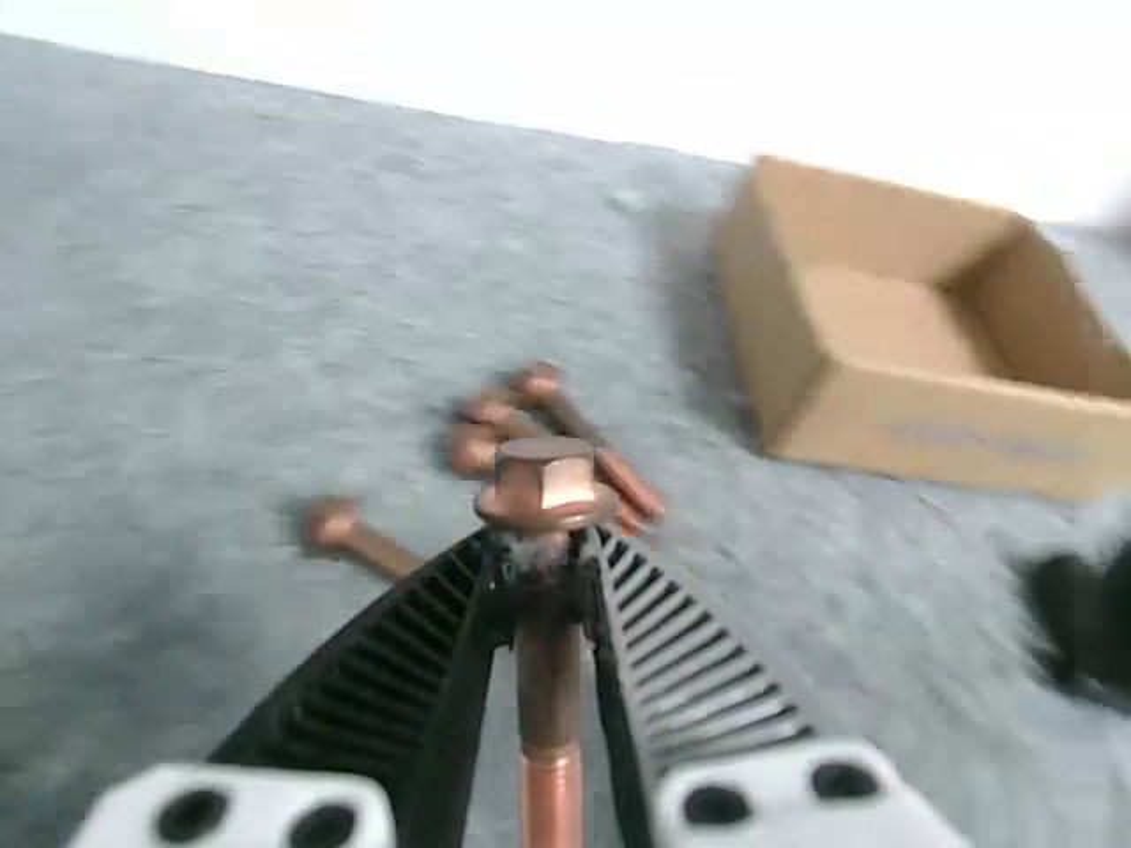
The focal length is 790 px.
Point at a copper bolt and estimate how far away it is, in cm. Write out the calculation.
Location: (336, 525)
Edges: (308, 512), (415, 555)
Span in the image = sqrt((415 - 308)^2 + (555 - 512)^2) = 115 px
Actual span: about 3.4 cm
Distance from the camera = focal length * actual span / span in the image = 790 * 3.4 / 115 = 23.4 cm
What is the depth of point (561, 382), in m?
0.326
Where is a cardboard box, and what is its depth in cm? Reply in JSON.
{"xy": [921, 340], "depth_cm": 41.8}
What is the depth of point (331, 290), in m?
0.332
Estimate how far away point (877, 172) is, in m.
0.514
